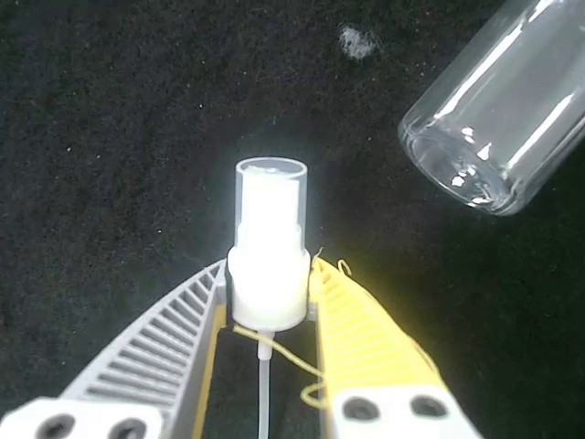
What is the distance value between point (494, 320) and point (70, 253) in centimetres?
14.8

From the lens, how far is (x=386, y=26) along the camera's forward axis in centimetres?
14.5

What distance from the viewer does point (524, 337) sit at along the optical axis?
0.456ft

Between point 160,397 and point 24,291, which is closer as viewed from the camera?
point 160,397

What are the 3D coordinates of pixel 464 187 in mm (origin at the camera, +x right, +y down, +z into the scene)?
(55, -9, 126)

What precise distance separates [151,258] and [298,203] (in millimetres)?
62

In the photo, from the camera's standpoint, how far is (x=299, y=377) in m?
0.14

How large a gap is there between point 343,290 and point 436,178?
48 millimetres

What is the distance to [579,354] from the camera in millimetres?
138

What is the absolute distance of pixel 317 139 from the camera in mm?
145

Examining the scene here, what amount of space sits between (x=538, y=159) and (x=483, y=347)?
0.218 ft

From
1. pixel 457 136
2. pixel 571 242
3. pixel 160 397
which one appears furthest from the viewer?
pixel 571 242

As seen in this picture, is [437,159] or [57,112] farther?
[57,112]

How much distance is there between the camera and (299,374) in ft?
0.47

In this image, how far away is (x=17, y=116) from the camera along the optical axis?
15.2cm

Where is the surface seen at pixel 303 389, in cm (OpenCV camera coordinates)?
(0.7, 6.0, 14.4)

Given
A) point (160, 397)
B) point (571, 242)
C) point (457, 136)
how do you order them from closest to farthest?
point (160, 397), point (457, 136), point (571, 242)

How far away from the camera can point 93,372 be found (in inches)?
3.31

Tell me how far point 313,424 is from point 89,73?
0.483ft

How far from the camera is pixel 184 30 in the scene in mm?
149

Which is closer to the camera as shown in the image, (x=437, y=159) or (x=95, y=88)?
(x=437, y=159)

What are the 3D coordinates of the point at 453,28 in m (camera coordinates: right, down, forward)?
(0.059, -0.064, 0.143)
